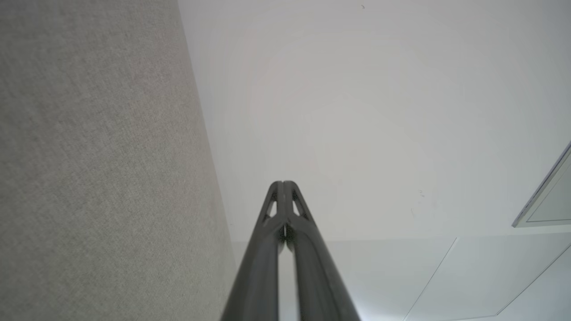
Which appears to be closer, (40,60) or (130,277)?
(40,60)

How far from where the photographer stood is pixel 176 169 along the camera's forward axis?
0.27 metres

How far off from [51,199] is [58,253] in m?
0.04

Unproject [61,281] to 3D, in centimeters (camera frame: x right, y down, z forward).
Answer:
(-14.8, 8.7, 13.6)

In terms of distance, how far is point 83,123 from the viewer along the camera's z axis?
0.500 feet

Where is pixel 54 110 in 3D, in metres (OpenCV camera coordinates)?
(-0.146, -0.025, 0.133)

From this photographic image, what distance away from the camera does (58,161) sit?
13.6 centimetres

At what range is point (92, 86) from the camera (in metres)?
0.16

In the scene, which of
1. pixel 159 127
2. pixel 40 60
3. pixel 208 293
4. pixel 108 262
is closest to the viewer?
pixel 40 60

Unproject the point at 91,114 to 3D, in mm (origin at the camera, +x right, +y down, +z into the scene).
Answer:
(-143, -26, 159)

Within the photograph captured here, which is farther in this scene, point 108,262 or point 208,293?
point 208,293

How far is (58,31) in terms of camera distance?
134mm

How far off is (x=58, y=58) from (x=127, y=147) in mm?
82

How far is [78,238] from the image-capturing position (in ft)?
0.49

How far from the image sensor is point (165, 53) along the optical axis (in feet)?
0.85

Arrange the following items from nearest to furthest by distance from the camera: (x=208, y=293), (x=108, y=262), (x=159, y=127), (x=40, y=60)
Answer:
(x=40, y=60) < (x=108, y=262) < (x=159, y=127) < (x=208, y=293)

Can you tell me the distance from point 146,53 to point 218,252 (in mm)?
364

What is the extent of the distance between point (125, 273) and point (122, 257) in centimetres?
1.7

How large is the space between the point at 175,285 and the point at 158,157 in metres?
0.16

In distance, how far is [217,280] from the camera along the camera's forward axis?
0.41 meters

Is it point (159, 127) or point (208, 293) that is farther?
point (208, 293)

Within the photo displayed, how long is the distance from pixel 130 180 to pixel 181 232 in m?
0.12

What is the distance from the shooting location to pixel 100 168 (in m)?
0.17
